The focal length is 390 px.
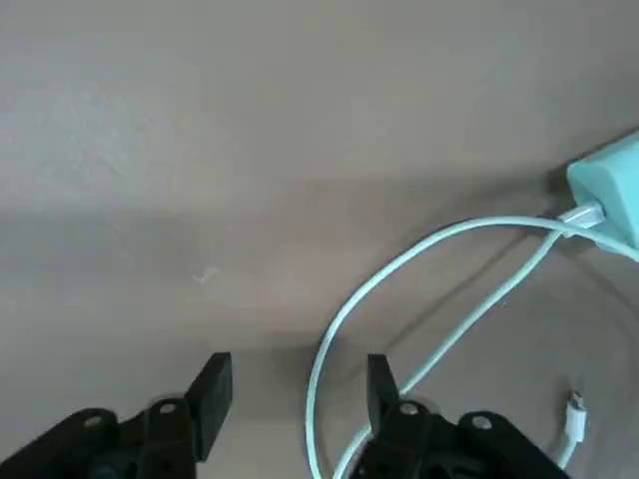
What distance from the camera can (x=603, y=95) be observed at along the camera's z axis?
0.17 metres

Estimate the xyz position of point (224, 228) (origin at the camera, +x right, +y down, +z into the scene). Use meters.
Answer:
(-0.043, -0.008, 0.173)

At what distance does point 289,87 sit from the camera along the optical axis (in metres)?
0.16

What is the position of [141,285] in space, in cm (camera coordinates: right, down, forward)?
(-8.2, 1.9, 17.6)

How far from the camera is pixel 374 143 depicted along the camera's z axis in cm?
16.8

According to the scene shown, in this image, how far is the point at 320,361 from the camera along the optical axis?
18.3 cm

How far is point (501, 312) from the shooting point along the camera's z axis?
184mm

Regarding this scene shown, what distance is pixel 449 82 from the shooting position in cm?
16.4

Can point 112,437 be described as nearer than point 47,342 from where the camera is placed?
Yes

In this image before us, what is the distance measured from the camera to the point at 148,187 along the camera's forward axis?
0.552 ft

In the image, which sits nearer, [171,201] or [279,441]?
[171,201]

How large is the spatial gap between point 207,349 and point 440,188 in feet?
0.43

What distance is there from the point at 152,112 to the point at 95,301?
0.295 ft

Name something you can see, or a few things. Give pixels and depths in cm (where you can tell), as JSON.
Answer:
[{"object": "cable", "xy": [364, 288]}, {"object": "charger", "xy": [609, 191], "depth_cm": 15.1}]

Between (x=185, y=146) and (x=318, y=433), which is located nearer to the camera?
(x=185, y=146)

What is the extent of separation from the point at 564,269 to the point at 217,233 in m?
0.16

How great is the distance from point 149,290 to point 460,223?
0.476 feet

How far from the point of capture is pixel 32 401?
185mm
